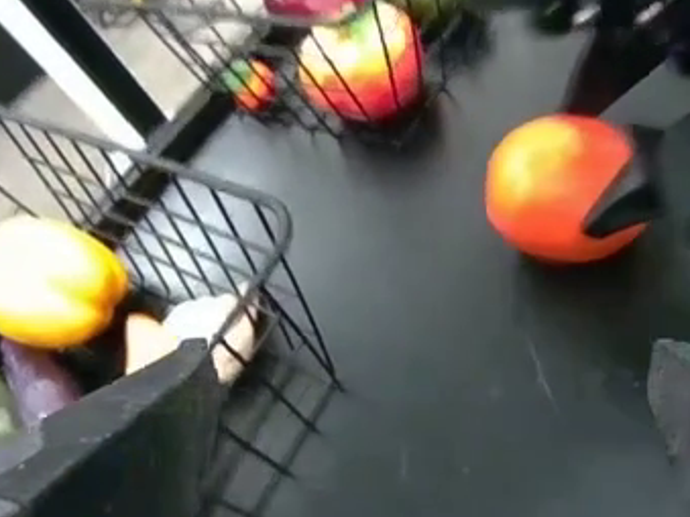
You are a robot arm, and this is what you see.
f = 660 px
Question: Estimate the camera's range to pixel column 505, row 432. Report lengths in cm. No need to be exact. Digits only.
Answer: 30

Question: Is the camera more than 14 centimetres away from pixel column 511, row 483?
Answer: yep

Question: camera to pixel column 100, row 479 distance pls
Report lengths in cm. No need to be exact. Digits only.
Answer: 7

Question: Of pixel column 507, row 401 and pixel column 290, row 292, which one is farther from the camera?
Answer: pixel column 290, row 292

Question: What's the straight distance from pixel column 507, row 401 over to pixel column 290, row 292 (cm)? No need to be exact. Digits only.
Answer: 15

